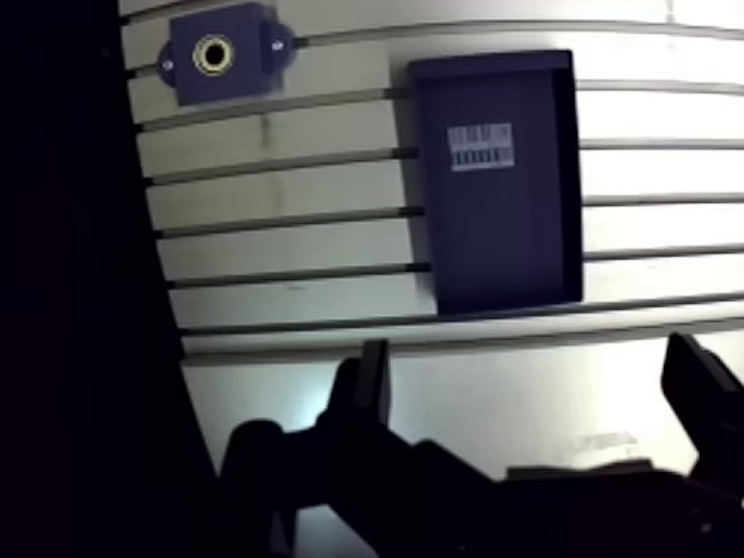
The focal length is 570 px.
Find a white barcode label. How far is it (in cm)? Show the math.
Pixel: (480, 146)
Opposite edges: (449, 149), (513, 144)
Apparent size = √((513 - 449)² + (149 - 144)²) = 64 px
Actual size ≈ 5.1 cm
Depth = focal length · actual size / apparent size = 570 · 5.1 / 64 = 45.4 cm
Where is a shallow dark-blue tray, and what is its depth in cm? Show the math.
Pixel: (501, 223)
Opposite edges: (423, 188), (580, 174)
Apparent size = √((580 - 423)² + (188 - 174)²) = 158 px
Actual size ≈ 12.6 cm
Depth = focal length · actual size / apparent size = 570 · 12.6 / 158 = 45.5 cm
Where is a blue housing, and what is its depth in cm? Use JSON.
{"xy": [219, 55], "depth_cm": 40.3}
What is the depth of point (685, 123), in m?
0.443
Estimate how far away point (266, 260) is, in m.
0.491
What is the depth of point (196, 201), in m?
0.471
